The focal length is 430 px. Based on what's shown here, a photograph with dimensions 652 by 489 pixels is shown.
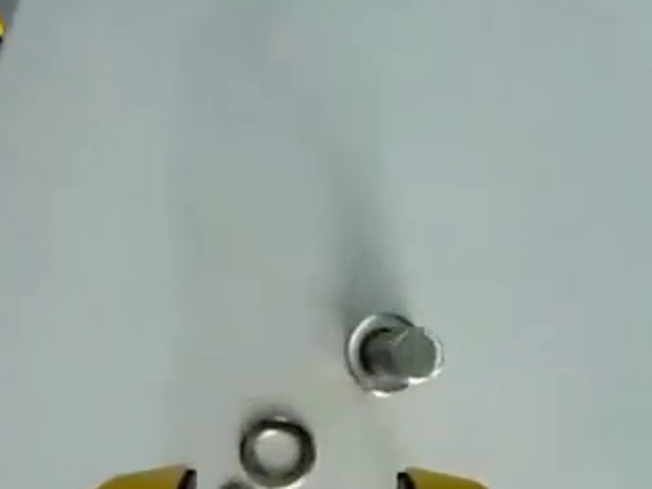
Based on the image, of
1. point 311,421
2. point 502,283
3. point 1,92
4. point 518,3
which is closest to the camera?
point 311,421

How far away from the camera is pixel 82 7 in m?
0.25

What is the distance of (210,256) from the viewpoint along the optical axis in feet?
0.67

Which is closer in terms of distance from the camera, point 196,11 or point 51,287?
point 51,287

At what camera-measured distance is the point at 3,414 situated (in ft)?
0.57

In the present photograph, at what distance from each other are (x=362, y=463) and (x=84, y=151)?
0.23 meters

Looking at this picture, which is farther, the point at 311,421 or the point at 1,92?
the point at 1,92

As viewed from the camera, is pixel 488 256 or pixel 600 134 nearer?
pixel 488 256

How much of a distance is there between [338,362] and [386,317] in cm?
3.1

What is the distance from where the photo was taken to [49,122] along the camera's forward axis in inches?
8.72

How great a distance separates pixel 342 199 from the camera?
0.21 meters

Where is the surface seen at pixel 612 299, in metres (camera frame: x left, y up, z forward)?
(-0.168, -0.027, 0.209)

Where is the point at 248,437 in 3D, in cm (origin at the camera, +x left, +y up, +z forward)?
(3.4, -8.8, 18.1)

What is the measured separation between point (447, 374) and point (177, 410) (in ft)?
0.43

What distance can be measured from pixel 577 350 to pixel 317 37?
23.2cm

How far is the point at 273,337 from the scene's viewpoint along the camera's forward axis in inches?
7.67

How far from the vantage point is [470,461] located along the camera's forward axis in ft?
0.60

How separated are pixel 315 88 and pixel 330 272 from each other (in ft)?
0.35

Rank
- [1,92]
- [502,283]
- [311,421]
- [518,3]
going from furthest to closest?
[518,3]
[1,92]
[502,283]
[311,421]

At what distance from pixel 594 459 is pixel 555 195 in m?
0.15

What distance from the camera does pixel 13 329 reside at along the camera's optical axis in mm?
187

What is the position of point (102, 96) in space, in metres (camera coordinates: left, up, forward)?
(0.133, 0.095, 0.227)

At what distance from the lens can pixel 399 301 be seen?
202 millimetres
